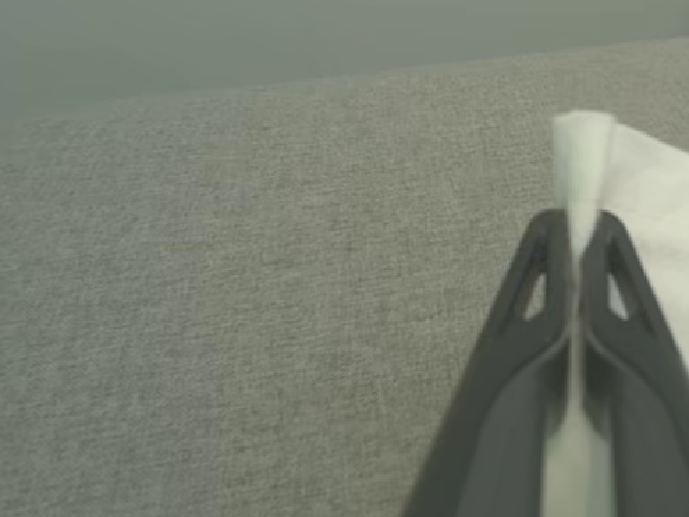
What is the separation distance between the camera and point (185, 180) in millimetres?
234

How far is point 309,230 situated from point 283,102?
0.246 ft

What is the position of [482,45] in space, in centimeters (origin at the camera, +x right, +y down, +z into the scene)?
(11.2, -18.1, 55.9)

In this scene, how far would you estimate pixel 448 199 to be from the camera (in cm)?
20.2

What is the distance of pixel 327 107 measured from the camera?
253mm

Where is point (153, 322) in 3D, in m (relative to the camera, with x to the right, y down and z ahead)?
(-0.047, 0.016, 0.197)

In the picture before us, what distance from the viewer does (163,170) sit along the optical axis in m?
0.241

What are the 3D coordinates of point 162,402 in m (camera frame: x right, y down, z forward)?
(-0.041, 0.033, 0.181)

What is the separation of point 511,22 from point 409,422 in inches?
18.31

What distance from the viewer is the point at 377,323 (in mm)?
180

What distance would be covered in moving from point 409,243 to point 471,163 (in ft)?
0.125

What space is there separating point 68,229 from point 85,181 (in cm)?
2.2

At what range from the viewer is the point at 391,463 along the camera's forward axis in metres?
0.156

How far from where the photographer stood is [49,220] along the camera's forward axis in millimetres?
233

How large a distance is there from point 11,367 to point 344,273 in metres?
0.083

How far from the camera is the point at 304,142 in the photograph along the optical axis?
23.8 centimetres

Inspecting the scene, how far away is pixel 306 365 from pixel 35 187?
4.78 inches

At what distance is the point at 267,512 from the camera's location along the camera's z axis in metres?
0.157
